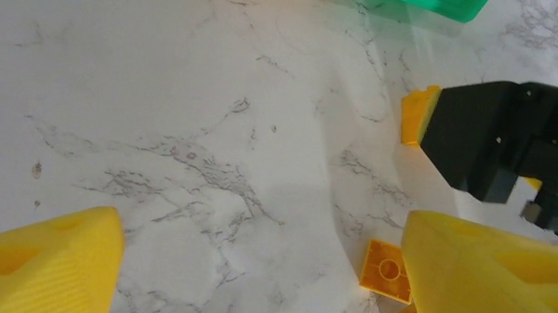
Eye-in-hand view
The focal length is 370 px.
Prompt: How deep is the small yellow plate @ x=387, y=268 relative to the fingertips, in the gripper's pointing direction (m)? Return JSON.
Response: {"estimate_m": 0.087}

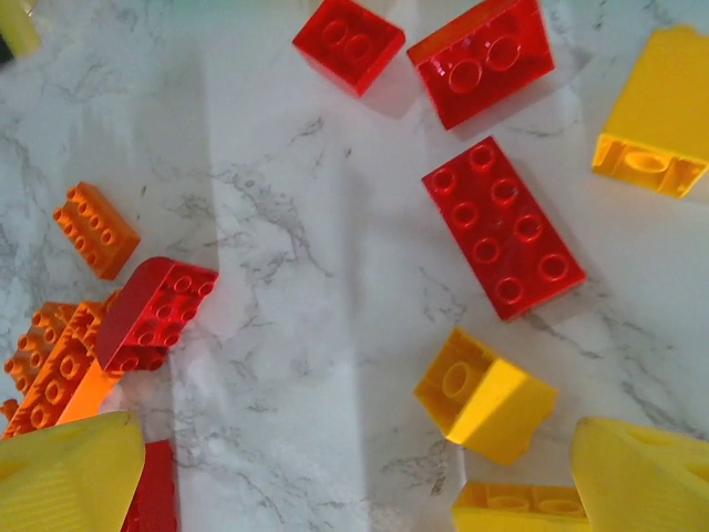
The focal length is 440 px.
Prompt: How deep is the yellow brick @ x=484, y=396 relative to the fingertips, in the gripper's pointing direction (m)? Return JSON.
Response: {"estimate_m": 0.041}

